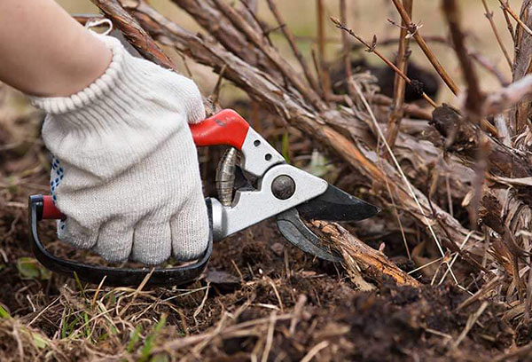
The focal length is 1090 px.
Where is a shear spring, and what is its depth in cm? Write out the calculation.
Location: (226, 176)
Opposite edges: (223, 205), (230, 147)
Span in pixels = sqrt((230 - 223)**2 + (205 - 147)**2) = 58 px
Physical span ~ 3.6 cm
Distance = focal length * physical span / span in pixels = 1090 * 3.6 / 58 = 67.7 cm
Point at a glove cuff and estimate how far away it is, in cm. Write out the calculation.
Location: (91, 89)
Opposite edges: (49, 114), (128, 53)
Span in pixels = sqrt((128 - 49)**2 + (114 - 53)**2) = 100 px
Physical span ~ 5.6 cm
Distance = focal length * physical span / span in pixels = 1090 * 5.6 / 100 = 61.0 cm
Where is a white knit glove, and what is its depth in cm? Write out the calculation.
Location: (128, 163)
Opposite edges: (108, 37), (144, 263)
Span in pixels = sqrt((144 - 108)**2 + (263 - 37)**2) = 229 px
Physical span ~ 13.4 cm
Distance = focal length * physical span / span in pixels = 1090 * 13.4 / 229 = 63.8 cm
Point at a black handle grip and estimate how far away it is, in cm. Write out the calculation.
Location: (110, 271)
Opposite edges: (32, 247), (200, 273)
Span in pixels = sqrt((200 - 32)**2 + (273 - 247)**2) = 170 px
Physical span ~ 10.4 cm
Distance = focal length * physical span / span in pixels = 1090 * 10.4 / 170 = 66.7 cm
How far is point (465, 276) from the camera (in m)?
0.74
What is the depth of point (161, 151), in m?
0.64
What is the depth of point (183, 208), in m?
0.66
